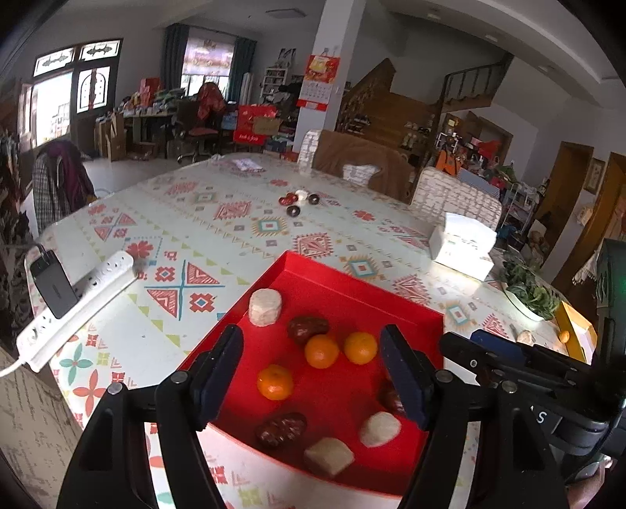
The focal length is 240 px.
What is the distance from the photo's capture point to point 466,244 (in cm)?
42.0

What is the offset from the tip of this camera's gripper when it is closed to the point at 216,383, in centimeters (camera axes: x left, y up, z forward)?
(3.6, -1.0, -5.3)

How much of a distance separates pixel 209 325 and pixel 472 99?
521.2cm

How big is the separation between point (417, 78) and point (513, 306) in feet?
16.00

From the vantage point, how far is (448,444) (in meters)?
0.04

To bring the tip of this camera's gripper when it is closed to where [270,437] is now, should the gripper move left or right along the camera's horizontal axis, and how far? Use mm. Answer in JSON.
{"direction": "left", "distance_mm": 32}

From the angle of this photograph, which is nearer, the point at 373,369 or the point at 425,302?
the point at 373,369

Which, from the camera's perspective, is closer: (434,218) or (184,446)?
(184,446)

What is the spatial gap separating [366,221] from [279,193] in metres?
0.22

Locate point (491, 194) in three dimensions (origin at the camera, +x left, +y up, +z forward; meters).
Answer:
(-2.110, 0.818, 2.168)

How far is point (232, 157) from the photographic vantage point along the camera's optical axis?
2.454ft

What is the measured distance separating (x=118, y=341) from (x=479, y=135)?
5147mm

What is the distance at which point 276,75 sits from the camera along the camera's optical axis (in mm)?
4910

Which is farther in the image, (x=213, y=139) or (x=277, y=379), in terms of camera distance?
(x=213, y=139)

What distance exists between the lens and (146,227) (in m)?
0.36

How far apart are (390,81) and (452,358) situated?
16.737ft

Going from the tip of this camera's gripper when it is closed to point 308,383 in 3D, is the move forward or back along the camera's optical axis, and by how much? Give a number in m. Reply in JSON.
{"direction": "forward", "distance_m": 0.083}

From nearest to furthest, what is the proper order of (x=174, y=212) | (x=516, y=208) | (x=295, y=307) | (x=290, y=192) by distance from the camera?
(x=295, y=307) → (x=174, y=212) → (x=290, y=192) → (x=516, y=208)

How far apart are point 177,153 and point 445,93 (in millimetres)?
4327

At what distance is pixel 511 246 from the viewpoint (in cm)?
275.8

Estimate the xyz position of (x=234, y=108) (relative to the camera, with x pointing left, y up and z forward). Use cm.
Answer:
(115.3, 230.2, 289.6)

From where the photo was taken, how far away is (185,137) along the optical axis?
2.54 meters

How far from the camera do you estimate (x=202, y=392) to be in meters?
0.07

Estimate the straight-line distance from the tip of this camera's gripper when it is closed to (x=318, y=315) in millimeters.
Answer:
156

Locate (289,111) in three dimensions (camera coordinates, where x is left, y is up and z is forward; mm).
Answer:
(260, 1753, 2361)

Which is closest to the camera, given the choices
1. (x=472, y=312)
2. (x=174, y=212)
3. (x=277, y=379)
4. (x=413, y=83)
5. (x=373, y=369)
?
(x=277, y=379)

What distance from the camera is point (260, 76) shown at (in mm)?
5051
